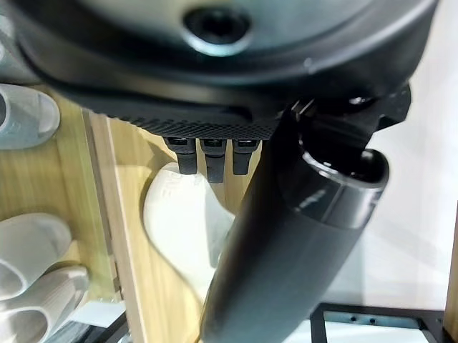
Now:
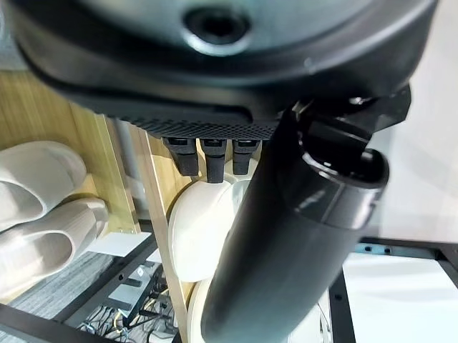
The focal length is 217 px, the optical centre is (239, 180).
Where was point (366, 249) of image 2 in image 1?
[351, 319]
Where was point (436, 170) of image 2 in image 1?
[407, 240]
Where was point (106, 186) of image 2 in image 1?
[89, 252]
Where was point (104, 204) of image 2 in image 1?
[85, 271]
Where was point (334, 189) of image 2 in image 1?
on the gripper
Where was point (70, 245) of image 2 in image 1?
[45, 321]
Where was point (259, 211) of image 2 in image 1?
on the gripper
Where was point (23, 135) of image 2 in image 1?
[14, 207]
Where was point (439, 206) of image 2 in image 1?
[415, 274]
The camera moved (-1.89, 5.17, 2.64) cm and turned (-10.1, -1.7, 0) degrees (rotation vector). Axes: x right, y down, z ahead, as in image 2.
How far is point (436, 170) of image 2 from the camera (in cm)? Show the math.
Same point in image 1: (407, 240)
Lens distortion: small
Without the rotation = (407, 240) rotated by (10.1, 1.7, 0) degrees = (412, 201)
Parallax in y = 201 − 170 = 31 px
Pixels from centre = 201 − 180 = 21 px
Depth = (focal length × move down − pixels from centre × move ahead) / parallax = (217 × 5.17 − 21 × 2.64) / 31 = (1121.89 − 55.44) / 31 = 1066.45 / 31 = 34.4 cm
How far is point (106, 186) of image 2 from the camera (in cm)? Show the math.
Same point in image 1: (89, 252)
Lens distortion: small
Without the rotation = (89, 252) rotated by (10.1, 1.7, 0) degrees = (104, 211)
Parallax in y = 211 − 186 = 25 px
Pixels from centre = 211 − 180 = 31 px
Depth = (focal length × move down − pixels from centre × move ahead) / parallax = (217 × 5.17 − 31 × 2.64) / 25 = (1121.89 − 81.84) / 25 = 1040.05 / 25 = 41.6 cm
